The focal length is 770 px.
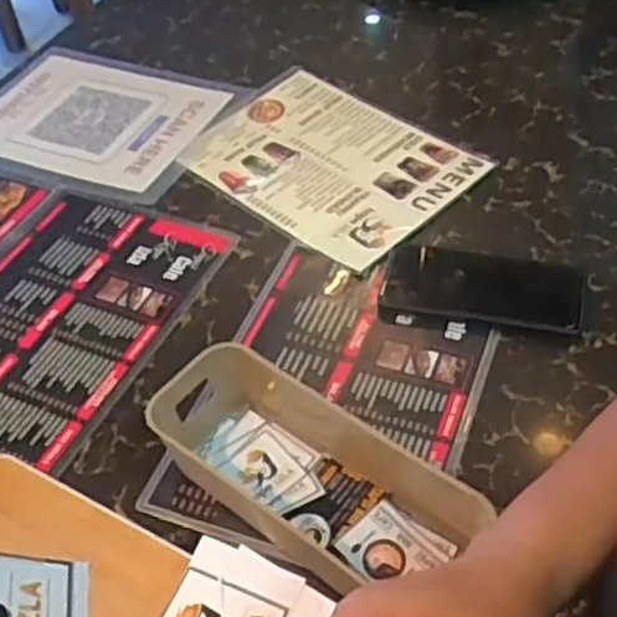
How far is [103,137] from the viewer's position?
0.926 metres

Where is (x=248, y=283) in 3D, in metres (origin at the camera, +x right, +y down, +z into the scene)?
(-0.056, -0.023, 0.729)

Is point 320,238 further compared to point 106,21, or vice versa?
point 106,21

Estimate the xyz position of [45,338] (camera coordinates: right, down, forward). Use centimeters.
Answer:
(-23.6, 2.7, 70.4)

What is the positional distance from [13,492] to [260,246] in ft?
1.267

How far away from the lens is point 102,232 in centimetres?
80.0

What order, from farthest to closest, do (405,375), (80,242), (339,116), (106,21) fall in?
(106,21), (339,116), (80,242), (405,375)

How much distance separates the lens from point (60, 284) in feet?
2.468

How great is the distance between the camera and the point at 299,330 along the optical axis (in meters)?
0.678

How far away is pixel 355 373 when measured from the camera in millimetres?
639

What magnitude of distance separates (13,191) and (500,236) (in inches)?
20.66

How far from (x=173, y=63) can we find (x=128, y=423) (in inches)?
22.62

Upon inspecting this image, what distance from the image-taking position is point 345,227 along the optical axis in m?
0.765

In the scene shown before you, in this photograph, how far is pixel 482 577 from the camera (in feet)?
0.904

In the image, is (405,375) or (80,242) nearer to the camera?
(405,375)

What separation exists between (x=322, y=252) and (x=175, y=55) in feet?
1.485

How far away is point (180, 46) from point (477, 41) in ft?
1.296

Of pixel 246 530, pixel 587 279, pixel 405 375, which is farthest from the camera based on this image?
pixel 587 279

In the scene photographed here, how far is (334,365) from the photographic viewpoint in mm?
651

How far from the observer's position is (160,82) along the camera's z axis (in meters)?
0.992

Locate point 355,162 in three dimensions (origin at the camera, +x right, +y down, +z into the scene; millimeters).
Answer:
(51, -158, 838)

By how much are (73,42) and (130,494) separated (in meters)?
0.761

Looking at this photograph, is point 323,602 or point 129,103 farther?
point 129,103
